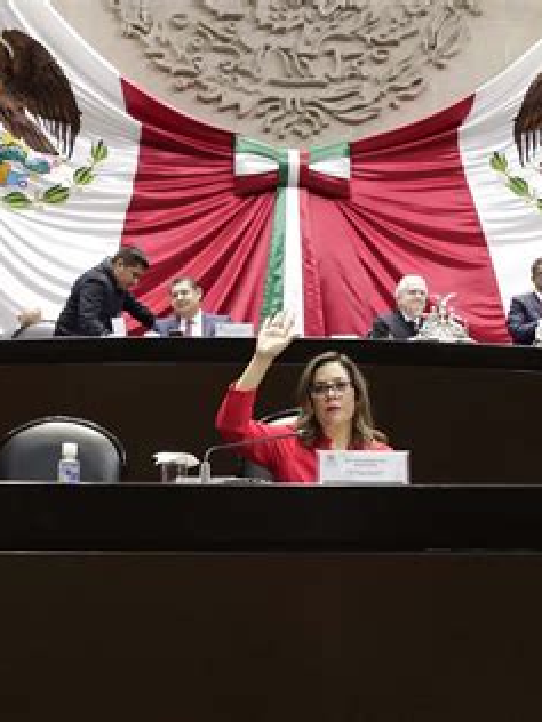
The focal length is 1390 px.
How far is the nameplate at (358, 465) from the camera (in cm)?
231.2
